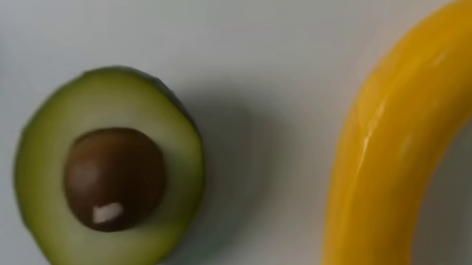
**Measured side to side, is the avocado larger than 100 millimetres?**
no

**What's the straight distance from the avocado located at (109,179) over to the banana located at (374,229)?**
99 millimetres

